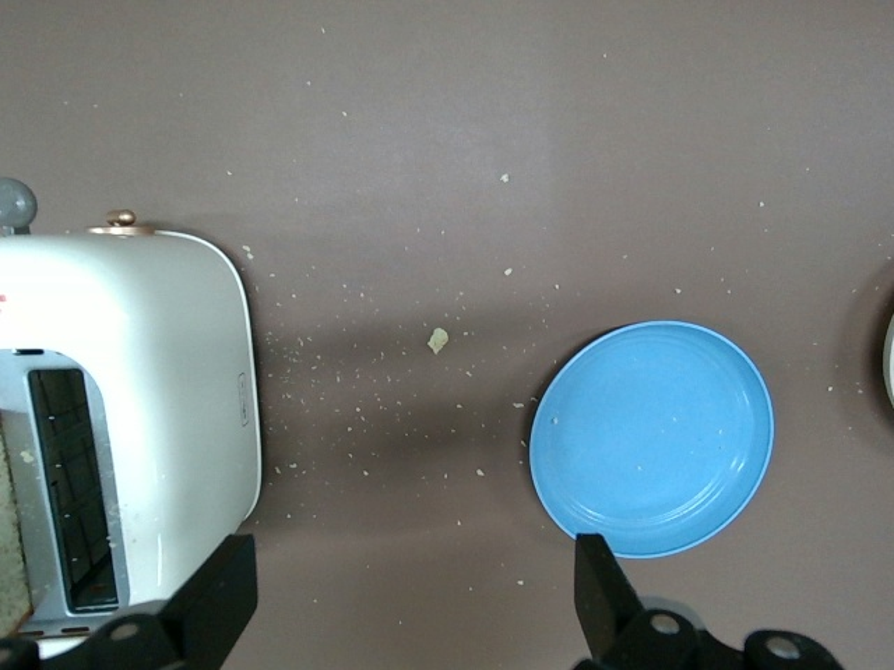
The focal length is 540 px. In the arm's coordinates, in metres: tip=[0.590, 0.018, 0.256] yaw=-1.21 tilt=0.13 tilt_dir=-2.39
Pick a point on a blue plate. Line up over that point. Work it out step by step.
Blue plate: at (653, 437)
Going straight down, the gripper lands at: (421, 350)
Offset right in the picture ≈ 0.188 m
Offset up in the picture ≈ -0.079 m
Picture right, in the arm's axes = (cos(yaw), sin(yaw)) = (cos(-1.21), sin(-1.21)) = (0.353, -0.936)
Picture up, in the arm's axes = (-sin(yaw), cos(yaw)) = (0.936, 0.353)
Move = offset right × picture right + offset up × picture up = 0.188 × (0.353, -0.936) + (-0.079) × (0.936, 0.353) = (-0.008, -0.204) m
New position = tip + move = (0.590, 0.018) + (-0.008, -0.204) = (0.582, -0.186) m
Distance to move = √((-0.008)² + (-0.204)²) = 0.204 m
Lined up before moving (within 0.02 m)? 0.204 ≥ 0.02, so no
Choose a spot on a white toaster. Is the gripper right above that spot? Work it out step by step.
White toaster: at (141, 405)
Going straight down, the gripper lands at: (421, 350)
Offset right in the picture ≈ -0.132 m
Offset up in the picture ≈ 0.015 m (measured parallel to the ground, though from here the point appears below the landing spot)
Picture right, in the arm's axes = (cos(yaw), sin(yaw)) = (cos(-1.21), sin(-1.21)) = (0.353, -0.936)
Picture up, in the arm's axes = (-sin(yaw), cos(yaw)) = (0.936, 0.353)
Move = offset right × picture right + offset up × picture up = -0.132 × (0.353, -0.936) + 0.015 × (0.936, 0.353) = (-0.033, 0.129) m
New position = tip + move = (0.590, 0.018) + (-0.033, 0.129) = (0.557, 0.147) m
Distance to move = √((-0.033)² + 0.129²) = 0.133 m
Lined up (within 0.02 m)? 0.133 ≥ 0.02, so no
